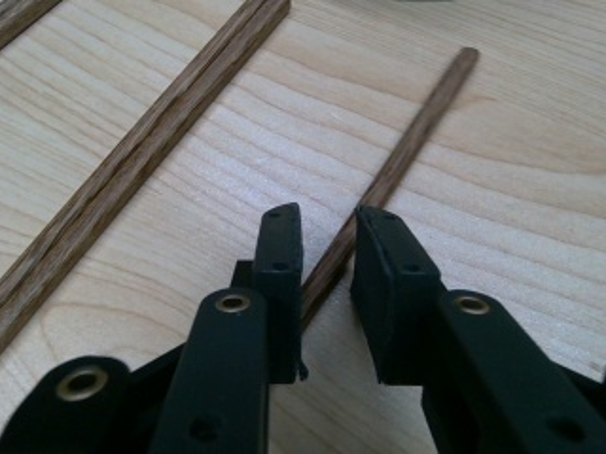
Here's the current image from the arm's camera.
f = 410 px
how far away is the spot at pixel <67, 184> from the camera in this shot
about 12.4cm
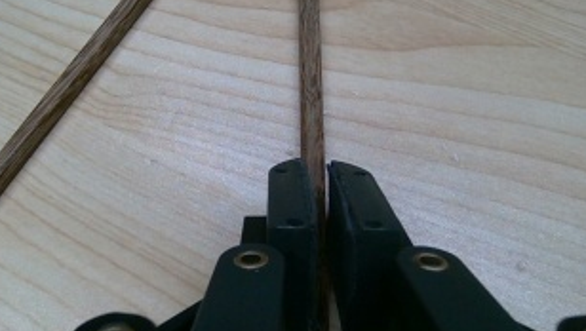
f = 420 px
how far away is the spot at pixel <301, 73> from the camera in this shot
about 13.7cm
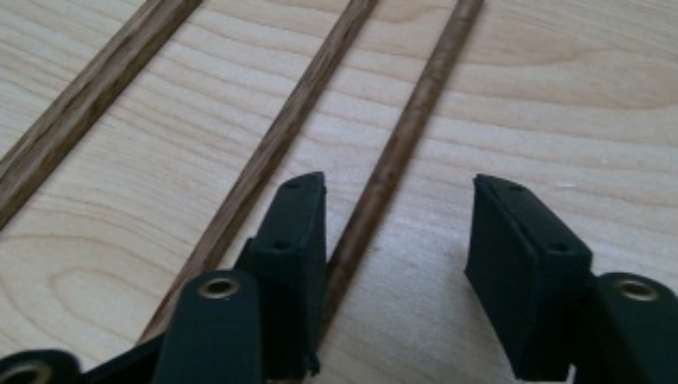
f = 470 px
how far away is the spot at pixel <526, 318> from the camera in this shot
about 7.1cm
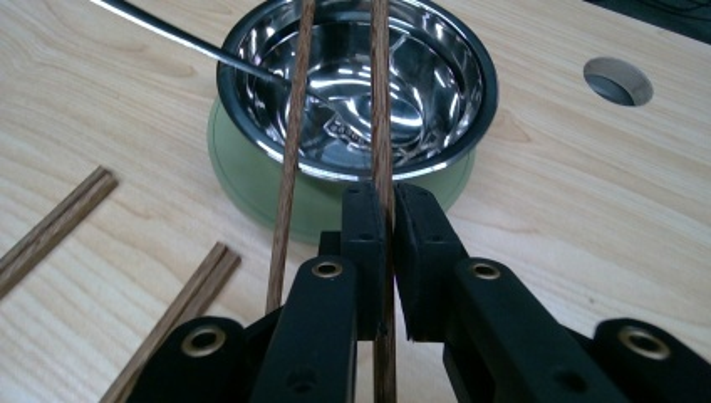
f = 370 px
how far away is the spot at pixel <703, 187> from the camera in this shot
about 22.3cm
